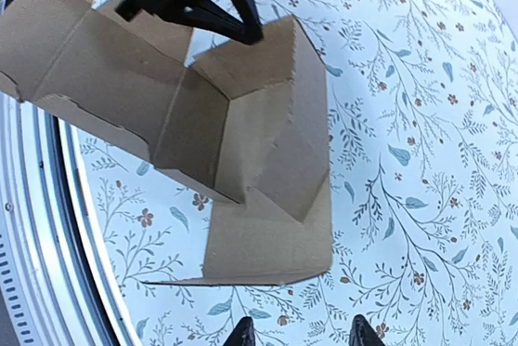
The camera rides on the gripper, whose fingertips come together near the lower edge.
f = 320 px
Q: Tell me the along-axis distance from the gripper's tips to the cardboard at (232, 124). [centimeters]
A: roughly 20.4 centimeters
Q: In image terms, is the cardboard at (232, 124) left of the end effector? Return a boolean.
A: true
